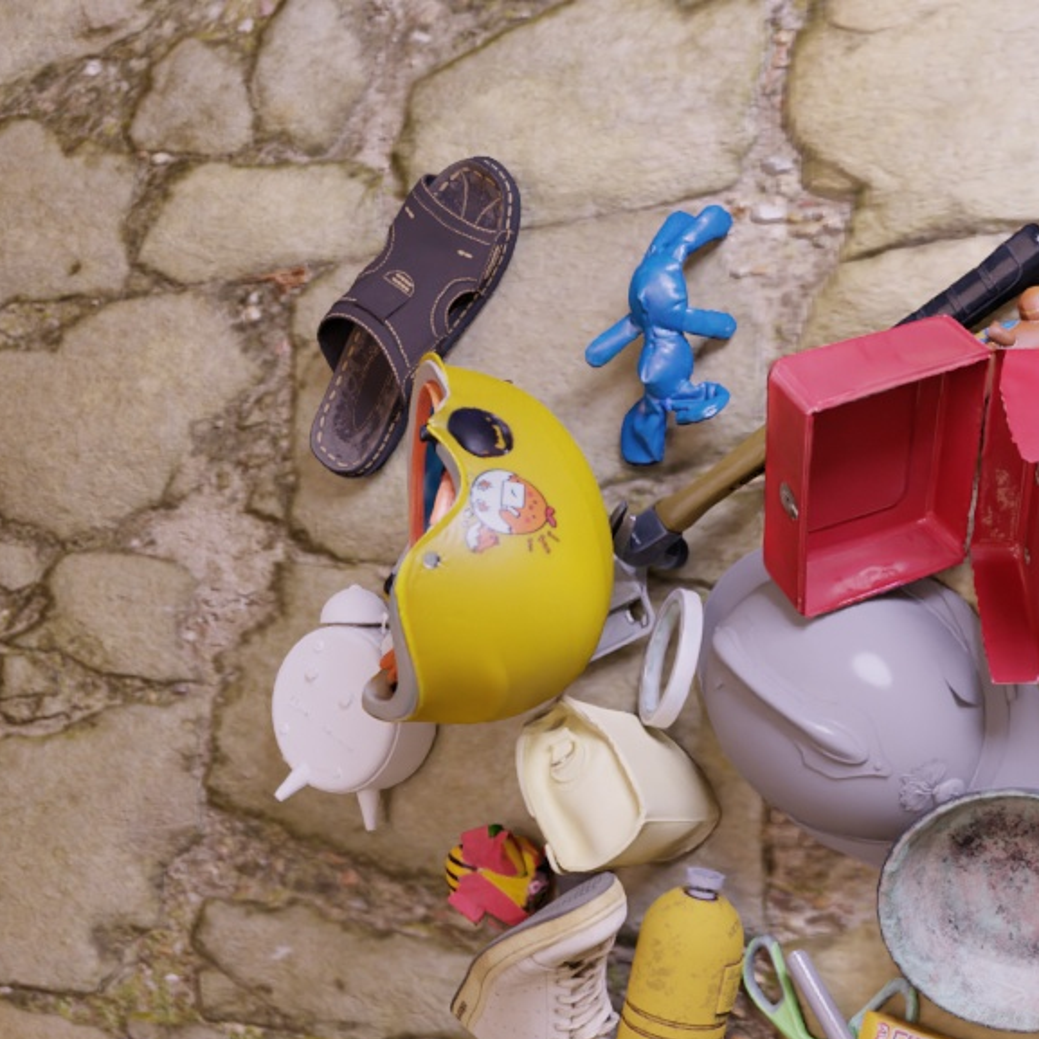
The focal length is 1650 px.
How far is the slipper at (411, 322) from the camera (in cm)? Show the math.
Edges: (498, 162), (313, 456)
True span parallel to the image plane: about 25.6 cm
Span in the image = sqrt((498 - 313)^2 + (456 - 162)^2) = 347 px
Distance = focal length * true span / span in the image = 1650 * 25.6 / 347 = 121.7 cm
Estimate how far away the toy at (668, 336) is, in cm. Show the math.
Edges: (655, 234), (662, 459)
True span parallel to the image plane: about 14.9 cm
Span in the image = sqrt((662 - 655)^2 + (459 - 234)^2) = 225 px
Distance = focal length * true span / span in the image = 1650 * 14.9 / 225 = 109.3 cm
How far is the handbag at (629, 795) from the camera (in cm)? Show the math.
Edges: (518, 786), (710, 786)
True span parallel to the image plane: about 12.6 cm
Span in the image = 710 - 518 = 192 px
Distance = focal length * true span / span in the image = 1650 * 12.6 / 192 = 108.3 cm
